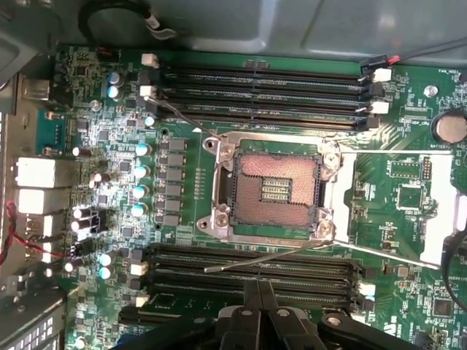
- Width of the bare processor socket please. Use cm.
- Around 6 cm
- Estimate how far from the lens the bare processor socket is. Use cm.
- Around 20 cm
